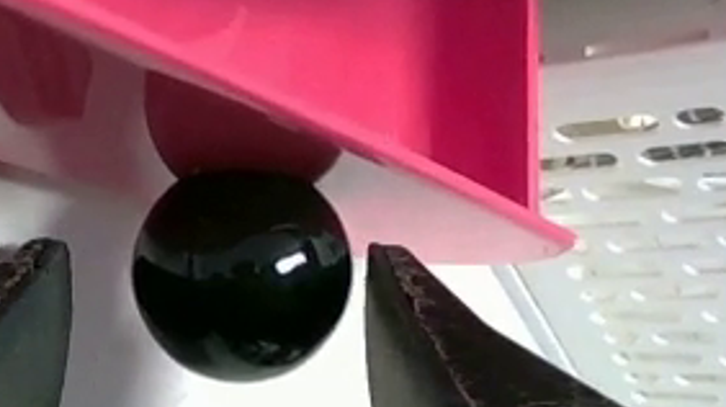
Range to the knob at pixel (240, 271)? 12.9 cm
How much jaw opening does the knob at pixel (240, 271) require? 2.9 cm
